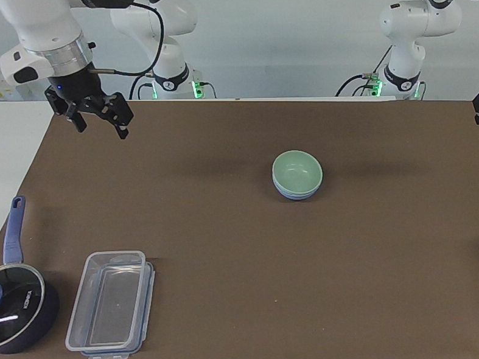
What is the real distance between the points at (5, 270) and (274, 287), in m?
0.59
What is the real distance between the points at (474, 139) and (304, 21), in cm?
94.1
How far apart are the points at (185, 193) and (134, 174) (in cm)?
16.4
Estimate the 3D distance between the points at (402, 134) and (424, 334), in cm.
58.9
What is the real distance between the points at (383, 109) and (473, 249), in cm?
52.1
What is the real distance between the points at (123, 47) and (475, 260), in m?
1.71
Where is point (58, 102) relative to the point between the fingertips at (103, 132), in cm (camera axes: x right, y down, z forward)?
-5.8, -5.0, -5.3
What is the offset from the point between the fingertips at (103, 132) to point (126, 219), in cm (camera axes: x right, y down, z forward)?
-5.6, 20.5, 23.3
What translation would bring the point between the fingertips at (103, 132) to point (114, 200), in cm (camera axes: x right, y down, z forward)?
-10.4, 15.6, 26.7
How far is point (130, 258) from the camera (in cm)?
91.0
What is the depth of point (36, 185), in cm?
103.3
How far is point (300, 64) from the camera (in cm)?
191.7
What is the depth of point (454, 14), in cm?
111.4
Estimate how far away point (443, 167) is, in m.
1.10
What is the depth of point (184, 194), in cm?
103.2
